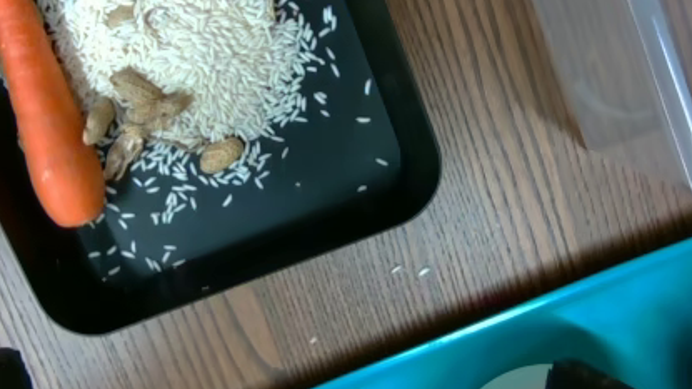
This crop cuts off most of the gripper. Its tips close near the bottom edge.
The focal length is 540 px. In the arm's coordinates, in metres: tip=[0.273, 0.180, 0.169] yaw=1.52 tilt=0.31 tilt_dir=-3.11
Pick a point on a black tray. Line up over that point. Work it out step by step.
Black tray: at (295, 219)
Going straight down, the gripper lands at: (295, 203)
Offset right in the image: about 0.000 m
Offset up in the image: about -0.008 m
Image right, in the arm's axes = (cos(yaw), sin(yaw)) = (cos(1.52), sin(1.52)) = (0.051, 0.999)
Image up, in the arm's axes = (-sin(yaw), cos(yaw)) = (-0.999, 0.051)
Move = offset right * image right + offset up * image up = 0.000 * (0.051, 0.999) + (-0.008) * (-0.999, 0.051) = (0.008, 0.000) m
New position = tip + move = (0.273, 0.180) + (0.008, 0.000) = (0.281, 0.180) m
Length of the move = sqrt(0.008^2 + 0.000^2) = 0.008 m
Lined up before the move (within 0.02 m)? 0.008 < 0.02, so yes
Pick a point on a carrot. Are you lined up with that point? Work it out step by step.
Carrot: at (62, 161)
Going straight down, the gripper lands at: (295, 203)
Offset right in the image: about -0.103 m
Offset up in the image: about 0.023 m
Image right, in the arm's axes = (cos(yaw), sin(yaw)) = (cos(1.52), sin(1.52)) = (0.051, 0.999)
Image up, in the arm's axes = (-sin(yaw), cos(yaw)) = (-0.999, 0.051)
Move = offset right * image right + offset up * image up = -0.103 * (0.051, 0.999) + 0.023 * (-0.999, 0.051) = (-0.028, -0.102) m
New position = tip + move = (0.273, 0.180) + (-0.028, -0.102) = (0.245, 0.078) m
Length of the move = sqrt((-0.028)^2 + (-0.102)^2) = 0.106 m
Lined up (within 0.02 m)? 0.106 >= 0.02, so no
